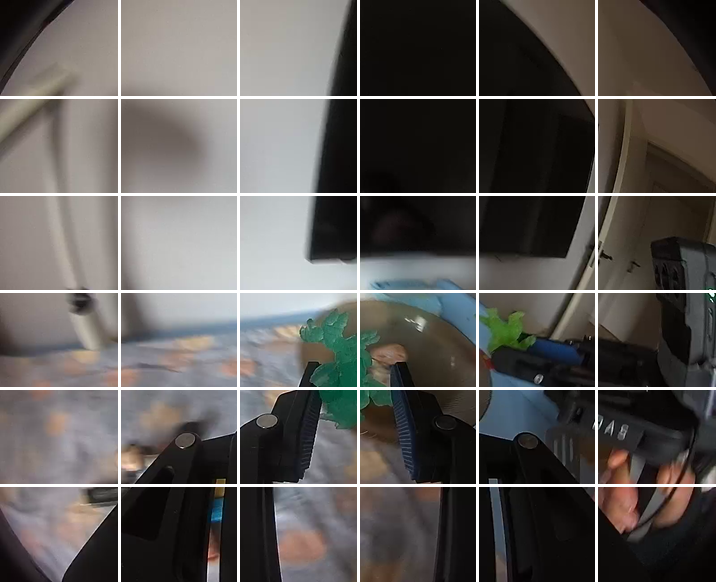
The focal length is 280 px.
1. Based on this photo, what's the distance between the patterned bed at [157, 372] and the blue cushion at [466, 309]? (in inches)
22.2 in
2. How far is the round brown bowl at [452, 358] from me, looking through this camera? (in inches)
15.6 in
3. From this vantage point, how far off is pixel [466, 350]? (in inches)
15.6 in
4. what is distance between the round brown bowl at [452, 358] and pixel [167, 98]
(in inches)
21.8 in
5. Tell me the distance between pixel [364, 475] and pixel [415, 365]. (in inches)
8.0 in
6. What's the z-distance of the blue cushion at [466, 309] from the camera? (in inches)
20.9 in
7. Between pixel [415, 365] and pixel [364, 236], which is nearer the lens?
Pixel [364, 236]
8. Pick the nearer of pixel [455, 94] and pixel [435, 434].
Pixel [435, 434]
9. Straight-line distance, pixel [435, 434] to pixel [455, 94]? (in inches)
15.9 in
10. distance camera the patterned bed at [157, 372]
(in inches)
12.3 in
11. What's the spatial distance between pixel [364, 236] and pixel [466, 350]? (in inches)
9.1 in
